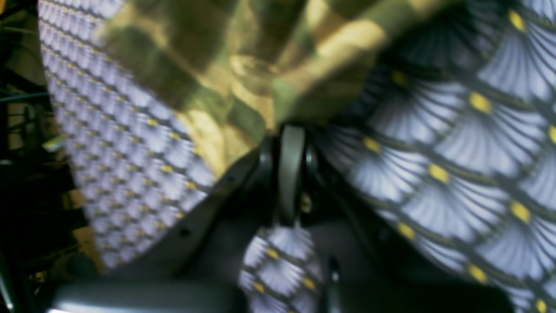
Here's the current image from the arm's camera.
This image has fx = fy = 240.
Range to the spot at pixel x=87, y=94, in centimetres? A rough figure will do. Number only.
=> 30
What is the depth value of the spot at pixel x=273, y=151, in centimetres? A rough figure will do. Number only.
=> 10
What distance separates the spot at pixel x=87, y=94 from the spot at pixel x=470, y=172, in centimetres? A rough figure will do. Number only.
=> 40
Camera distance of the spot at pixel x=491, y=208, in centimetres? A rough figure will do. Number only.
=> 9
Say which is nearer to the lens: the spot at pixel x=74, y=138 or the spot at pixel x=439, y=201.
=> spot at pixel x=439, y=201
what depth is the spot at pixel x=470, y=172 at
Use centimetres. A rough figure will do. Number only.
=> 10
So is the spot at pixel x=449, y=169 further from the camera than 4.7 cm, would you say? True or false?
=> true
